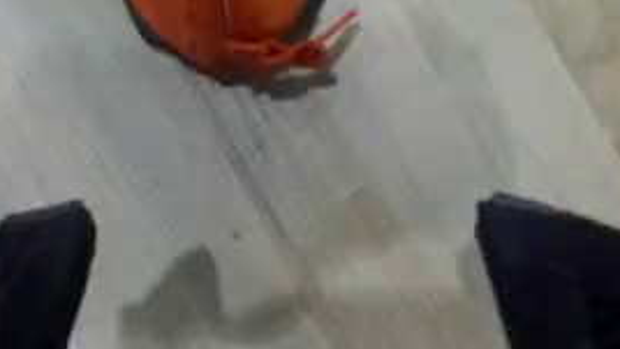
Can you tell how far point x=544, y=151 is from the camera in cm? Number only. -> 34.0
camera to point x=449, y=324 distance pls
Measure in cm. Number only. -> 33.6
Estimate how far from the lens point x=308, y=84 is. Measure in cm. Number only. -> 34.1
What's the depth to point x=109, y=308 in cm? Number only. -> 33.5
Would you say point x=415, y=75 sits under 70cm away from the camera? (Y/N) -> Y
Point x=109, y=308 to point x=449, y=324, how far in cm? Number only. -> 13.5
